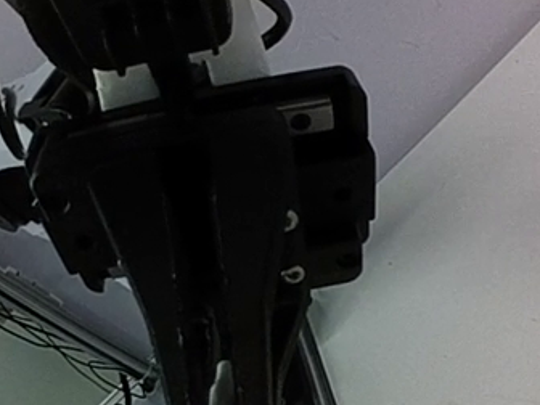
### How far off is the point at (381, 49) from whoever took this picture? Answer in millimetres.
around 710mm

### Depth-wise, the point at (471, 47) or the point at (201, 314): which comes first?
the point at (201, 314)

### Estimate depth: the point at (418, 307). Answer in millimetres.
around 561mm

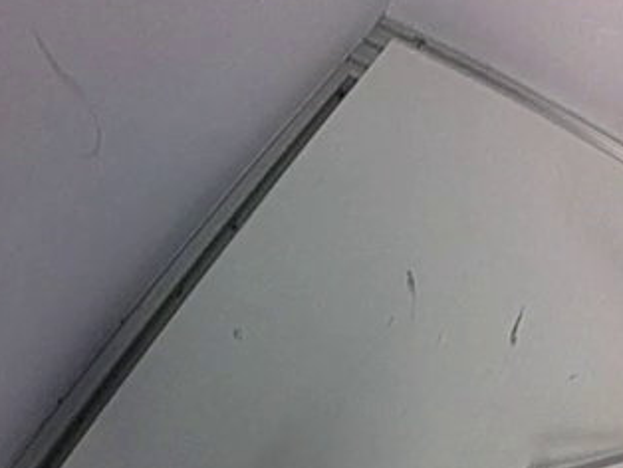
### How far off is the point at (120, 187) from whoever took this picture? Answer in millimetres.
around 273mm

### Depth-wise, the point at (473, 117) or the point at (219, 304): which comes first?
the point at (219, 304)

### Estimate depth: the point at (262, 117). Answer in millimetres.
around 388mm

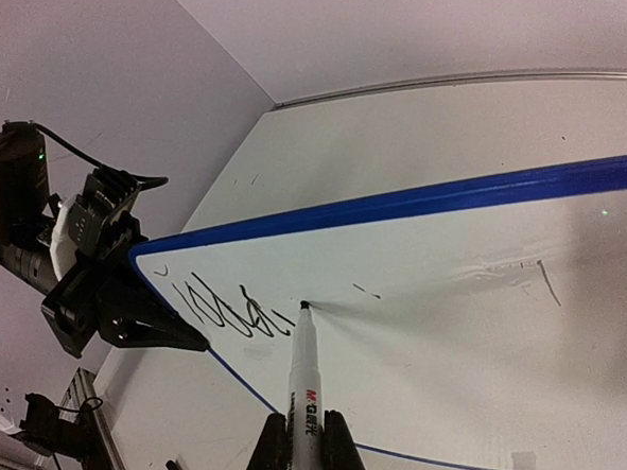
### How far off is the point at (19, 272) from whoever took this picture? Answer in millimetres.
around 222mm

### Depth-wise, the point at (229, 23) or the point at (432, 341): which comes first?
the point at (432, 341)

### Estimate depth: the point at (172, 190). Answer in millimetres.
around 727mm

